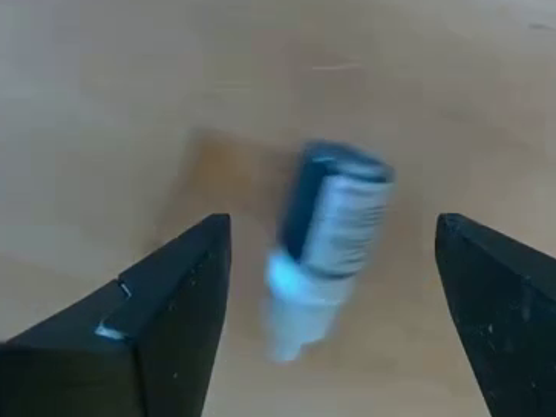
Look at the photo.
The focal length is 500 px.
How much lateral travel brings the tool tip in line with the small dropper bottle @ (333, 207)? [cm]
Maybe 0.4 centimetres to the left.
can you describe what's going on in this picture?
two dark gripper fingers reach in from the lower left and right over a light brown, wood-like surface. between and a bit beyond them is a small, blurry bottle-like object with a dark and white body and a pale tapered end. the fingers are open and there's a gap on either side of it.
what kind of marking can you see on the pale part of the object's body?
dark lines that look like printed text
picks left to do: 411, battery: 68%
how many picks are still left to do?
there are 411 picks left to do.
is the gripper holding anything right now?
no, nothing yet
